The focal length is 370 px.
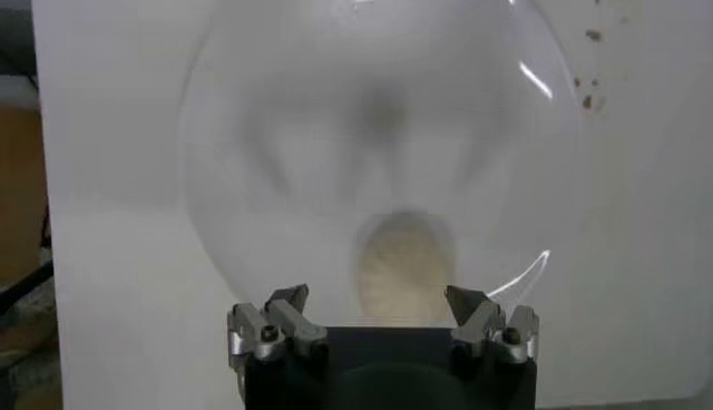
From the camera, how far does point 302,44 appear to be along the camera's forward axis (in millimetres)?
281

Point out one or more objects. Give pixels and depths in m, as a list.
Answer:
- baozi (404, 266): 0.318 m

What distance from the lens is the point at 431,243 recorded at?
31.8cm

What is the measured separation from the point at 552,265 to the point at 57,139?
429 millimetres

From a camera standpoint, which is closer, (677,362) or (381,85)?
(381,85)

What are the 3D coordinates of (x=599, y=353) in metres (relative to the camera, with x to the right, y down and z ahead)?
(0.235, 0.145, 0.356)

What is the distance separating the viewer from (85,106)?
27.9 centimetres

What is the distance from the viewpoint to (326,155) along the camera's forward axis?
300mm

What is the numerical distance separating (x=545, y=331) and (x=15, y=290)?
80.6cm

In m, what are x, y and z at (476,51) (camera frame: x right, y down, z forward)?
(0.093, -0.125, 0.294)

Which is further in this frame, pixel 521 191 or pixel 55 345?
pixel 55 345

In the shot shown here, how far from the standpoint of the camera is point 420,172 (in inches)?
12.16

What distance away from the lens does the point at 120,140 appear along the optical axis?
0.933ft

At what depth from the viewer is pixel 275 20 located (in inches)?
10.66

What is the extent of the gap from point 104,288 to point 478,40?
1.194 ft

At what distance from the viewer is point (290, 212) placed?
30.3 cm

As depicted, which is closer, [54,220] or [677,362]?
[54,220]

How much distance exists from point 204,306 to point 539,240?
29.9 cm
